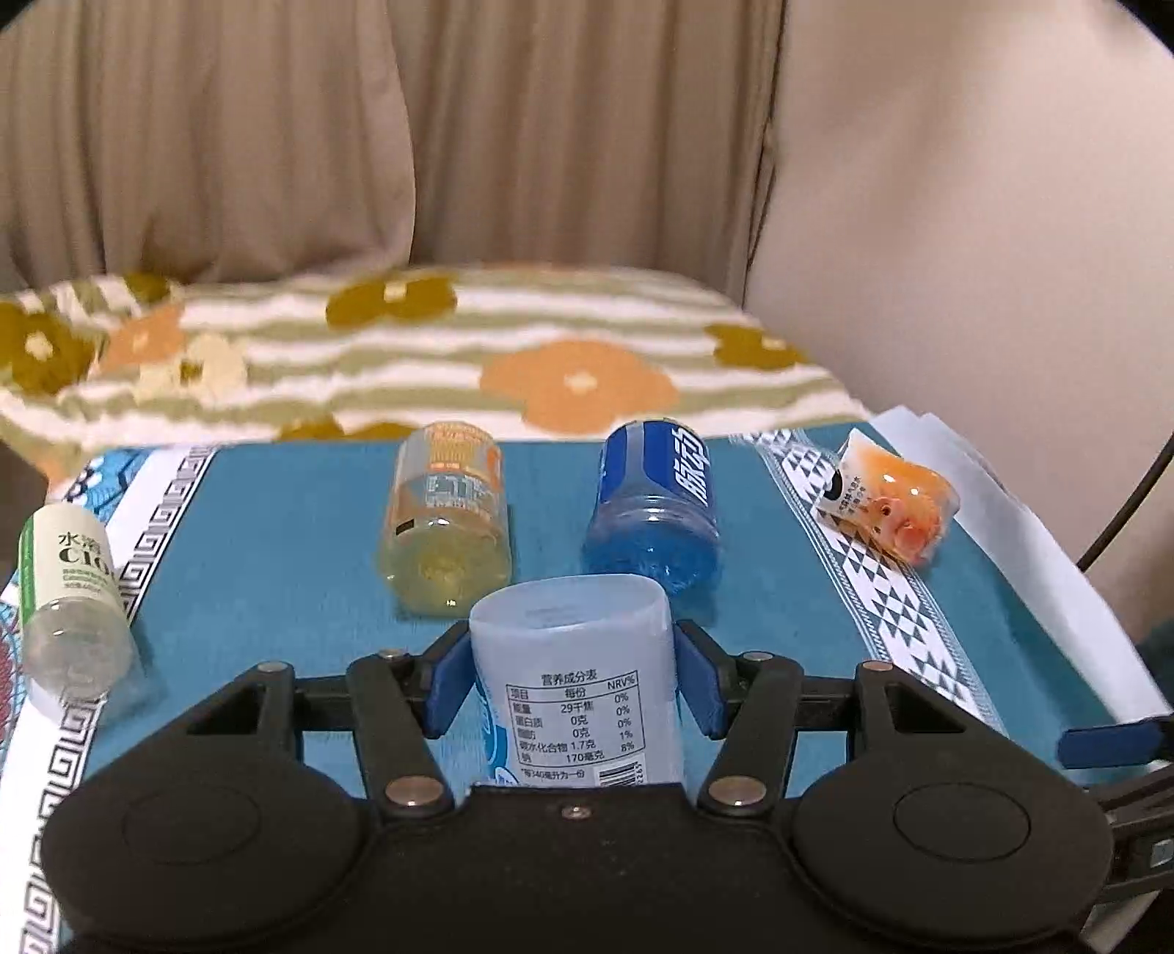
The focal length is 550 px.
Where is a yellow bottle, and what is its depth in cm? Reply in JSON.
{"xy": [446, 531], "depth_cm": 21.7}
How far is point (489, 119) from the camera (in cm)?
104.2
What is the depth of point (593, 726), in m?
0.116
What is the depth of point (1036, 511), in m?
0.598
